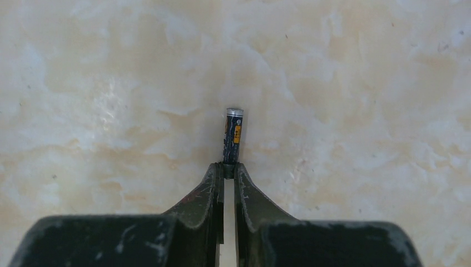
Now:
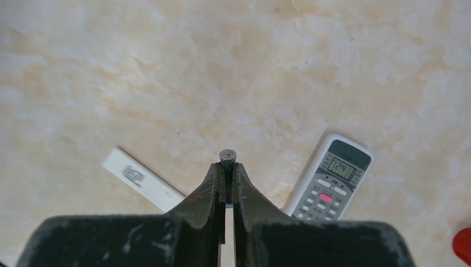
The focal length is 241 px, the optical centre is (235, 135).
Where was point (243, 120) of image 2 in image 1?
[378, 161]
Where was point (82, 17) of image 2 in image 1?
[39, 66]
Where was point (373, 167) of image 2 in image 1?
out of view
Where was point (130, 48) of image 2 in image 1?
[146, 95]
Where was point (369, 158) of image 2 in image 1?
out of view
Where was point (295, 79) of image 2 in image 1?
[450, 65]
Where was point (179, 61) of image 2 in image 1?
[242, 93]
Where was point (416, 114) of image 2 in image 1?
out of view
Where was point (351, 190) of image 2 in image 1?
out of view
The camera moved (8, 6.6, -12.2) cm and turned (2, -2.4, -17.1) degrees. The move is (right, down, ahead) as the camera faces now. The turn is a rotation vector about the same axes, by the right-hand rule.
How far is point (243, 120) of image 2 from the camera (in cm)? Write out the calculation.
Match in image 1: (378, 161)
Lens distortion: small
Corrected for the turn = (378, 161) rotated by (-2, 2.4, 17.1) degrees = (377, 214)
Disparity in x = 377 - 243 = 134 px
Pixels from centre = 377 - 235 = 142 px
Depth = (focal length * move right - pixels from centre * move ahead) / disparity = (241 * 8 - 142 * (-12.2)) / 134 = (1928 - (-1732.4)) / 134 = 3660.4 / 134 = 27.3 cm
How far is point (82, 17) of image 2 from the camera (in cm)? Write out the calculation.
Match in image 1: (39, 66)
Lens distortion: small
Corrected for the turn = (39, 66) rotated by (-2, 2.4, 17.1) degrees = (84, 26)
Disparity in y = 26 - 17 = 9 px, too small to triangulate
Depth ≈ 27.2 cm
